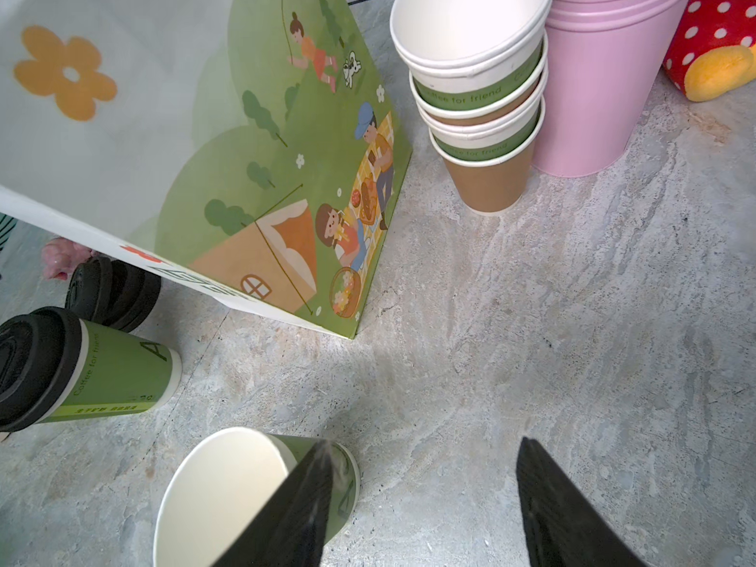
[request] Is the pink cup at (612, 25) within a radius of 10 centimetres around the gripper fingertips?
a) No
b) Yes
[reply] a
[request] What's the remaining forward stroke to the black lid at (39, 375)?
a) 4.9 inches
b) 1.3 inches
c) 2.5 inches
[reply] a
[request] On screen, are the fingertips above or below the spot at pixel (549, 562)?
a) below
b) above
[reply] b
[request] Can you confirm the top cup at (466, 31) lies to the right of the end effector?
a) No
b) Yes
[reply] b
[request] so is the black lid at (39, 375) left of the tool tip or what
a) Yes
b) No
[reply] a
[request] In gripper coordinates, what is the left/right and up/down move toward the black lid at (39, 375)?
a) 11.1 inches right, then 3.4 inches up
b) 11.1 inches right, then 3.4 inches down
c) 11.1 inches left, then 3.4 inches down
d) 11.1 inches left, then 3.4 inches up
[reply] c
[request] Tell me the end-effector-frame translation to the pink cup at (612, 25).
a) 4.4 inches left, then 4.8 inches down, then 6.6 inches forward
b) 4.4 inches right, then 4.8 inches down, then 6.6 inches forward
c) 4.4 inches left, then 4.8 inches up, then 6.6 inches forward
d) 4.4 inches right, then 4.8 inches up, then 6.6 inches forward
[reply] d
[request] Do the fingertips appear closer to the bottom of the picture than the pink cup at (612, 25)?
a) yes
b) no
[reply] a
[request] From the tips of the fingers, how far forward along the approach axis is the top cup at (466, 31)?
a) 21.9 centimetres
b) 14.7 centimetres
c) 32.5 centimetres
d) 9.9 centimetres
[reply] b
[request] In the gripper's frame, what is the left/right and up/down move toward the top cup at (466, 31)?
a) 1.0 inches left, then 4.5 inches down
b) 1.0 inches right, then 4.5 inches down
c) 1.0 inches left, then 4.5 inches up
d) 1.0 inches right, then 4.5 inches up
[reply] d
